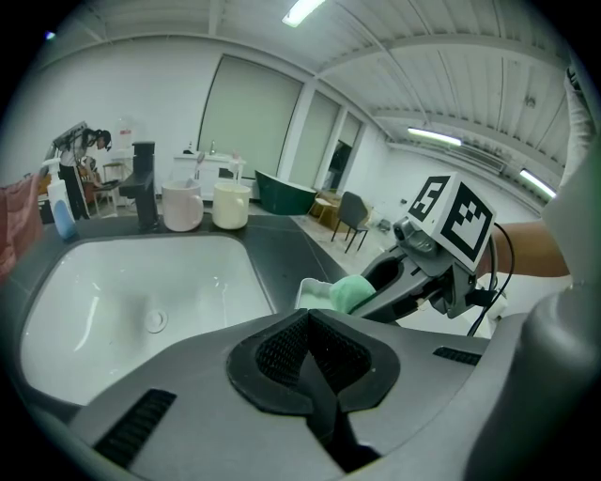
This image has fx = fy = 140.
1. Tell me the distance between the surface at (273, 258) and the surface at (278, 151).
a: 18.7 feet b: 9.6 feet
b
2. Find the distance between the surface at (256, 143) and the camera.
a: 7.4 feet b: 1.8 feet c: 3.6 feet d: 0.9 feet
a
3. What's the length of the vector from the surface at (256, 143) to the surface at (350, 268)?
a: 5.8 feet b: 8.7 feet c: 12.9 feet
b
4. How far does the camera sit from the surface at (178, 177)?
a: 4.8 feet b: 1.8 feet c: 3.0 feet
a
